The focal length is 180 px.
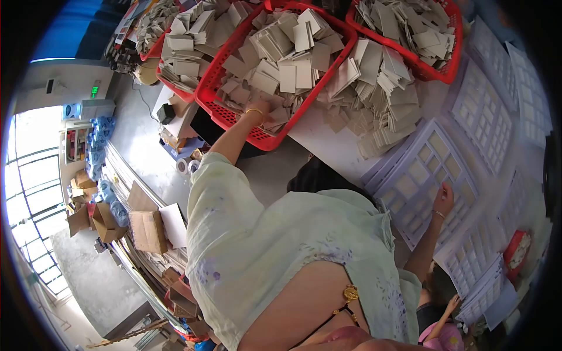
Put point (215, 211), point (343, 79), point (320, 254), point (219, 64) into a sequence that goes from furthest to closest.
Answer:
point (219, 64) > point (343, 79) > point (215, 211) > point (320, 254)

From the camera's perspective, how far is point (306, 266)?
209 millimetres

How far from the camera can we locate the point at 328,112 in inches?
22.31

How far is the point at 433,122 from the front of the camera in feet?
1.42

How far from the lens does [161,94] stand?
1.12 m

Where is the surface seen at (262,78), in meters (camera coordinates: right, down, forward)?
(-0.061, -0.323, 0.527)

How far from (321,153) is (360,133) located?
156 millimetres

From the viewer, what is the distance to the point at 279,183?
1.23 meters

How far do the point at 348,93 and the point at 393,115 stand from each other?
0.516 ft

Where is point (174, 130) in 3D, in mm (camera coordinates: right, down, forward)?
(-827, -354, 1183)

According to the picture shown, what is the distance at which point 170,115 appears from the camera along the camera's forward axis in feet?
3.60

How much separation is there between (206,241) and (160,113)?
1300mm

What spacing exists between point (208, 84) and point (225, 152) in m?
0.33

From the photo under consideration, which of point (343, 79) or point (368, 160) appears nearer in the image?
point (343, 79)

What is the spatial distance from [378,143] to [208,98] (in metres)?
0.59

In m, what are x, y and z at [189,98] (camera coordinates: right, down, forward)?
(-0.352, -0.301, 0.581)

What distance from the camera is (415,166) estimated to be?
46.6 cm

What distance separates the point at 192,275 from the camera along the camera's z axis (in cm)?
16.5

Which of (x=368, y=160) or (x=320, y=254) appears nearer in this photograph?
(x=320, y=254)

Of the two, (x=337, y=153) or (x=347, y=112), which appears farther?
(x=337, y=153)

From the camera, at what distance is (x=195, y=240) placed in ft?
0.67

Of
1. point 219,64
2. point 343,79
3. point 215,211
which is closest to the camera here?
point 215,211

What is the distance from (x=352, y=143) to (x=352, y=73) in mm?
250
